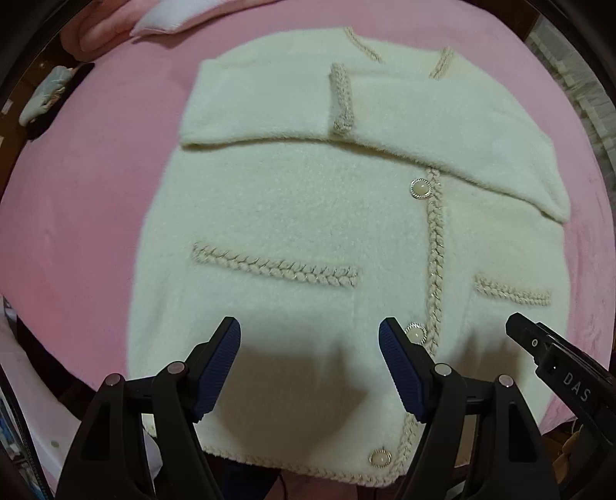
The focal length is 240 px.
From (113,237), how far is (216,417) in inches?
8.36

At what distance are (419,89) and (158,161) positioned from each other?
0.32m

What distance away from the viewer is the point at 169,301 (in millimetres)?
183

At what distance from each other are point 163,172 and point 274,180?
0.13 meters

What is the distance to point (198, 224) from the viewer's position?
194 mm

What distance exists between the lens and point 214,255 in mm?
188

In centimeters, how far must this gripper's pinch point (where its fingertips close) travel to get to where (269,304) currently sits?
5.6

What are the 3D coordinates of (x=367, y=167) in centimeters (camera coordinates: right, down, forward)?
(5.5, -8.3, 19.7)

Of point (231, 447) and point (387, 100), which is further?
point (387, 100)

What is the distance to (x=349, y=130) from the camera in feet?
0.67

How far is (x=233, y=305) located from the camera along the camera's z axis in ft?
0.59

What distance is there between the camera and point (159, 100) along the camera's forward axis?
23.2 centimetres

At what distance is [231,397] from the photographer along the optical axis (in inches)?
6.57

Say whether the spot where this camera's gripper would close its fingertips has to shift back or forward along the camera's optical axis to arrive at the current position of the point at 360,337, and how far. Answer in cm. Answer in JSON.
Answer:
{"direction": "forward", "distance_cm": 4.1}

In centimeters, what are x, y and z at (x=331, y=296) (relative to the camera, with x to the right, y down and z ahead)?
(1.9, 2.7, 17.8)

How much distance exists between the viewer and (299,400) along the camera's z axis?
0.16m

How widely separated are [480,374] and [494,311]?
6.0 centimetres

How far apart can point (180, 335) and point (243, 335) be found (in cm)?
5.9

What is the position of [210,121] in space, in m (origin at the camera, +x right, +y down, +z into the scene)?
(-0.105, -0.153, 0.215)

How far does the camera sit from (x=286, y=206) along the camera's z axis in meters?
0.19

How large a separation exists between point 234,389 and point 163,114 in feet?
1.07

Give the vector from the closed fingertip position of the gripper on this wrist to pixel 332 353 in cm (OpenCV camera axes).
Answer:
(2.0, 3.5, 4.0)

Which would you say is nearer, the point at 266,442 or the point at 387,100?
the point at 266,442

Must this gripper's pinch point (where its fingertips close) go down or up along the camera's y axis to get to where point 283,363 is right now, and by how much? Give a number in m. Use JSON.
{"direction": "down", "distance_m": 0.044}
